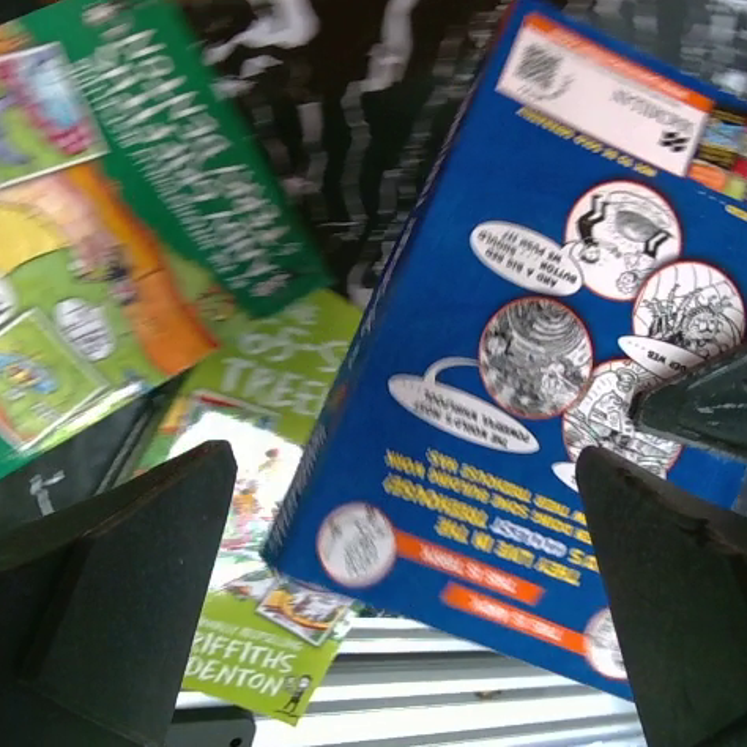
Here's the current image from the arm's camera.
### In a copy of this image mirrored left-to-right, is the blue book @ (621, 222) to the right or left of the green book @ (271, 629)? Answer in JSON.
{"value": "left"}

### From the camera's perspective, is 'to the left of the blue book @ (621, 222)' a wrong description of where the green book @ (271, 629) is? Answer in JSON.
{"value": "no"}

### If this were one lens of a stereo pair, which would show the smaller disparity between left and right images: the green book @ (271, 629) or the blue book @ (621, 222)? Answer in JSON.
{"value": "the green book"}

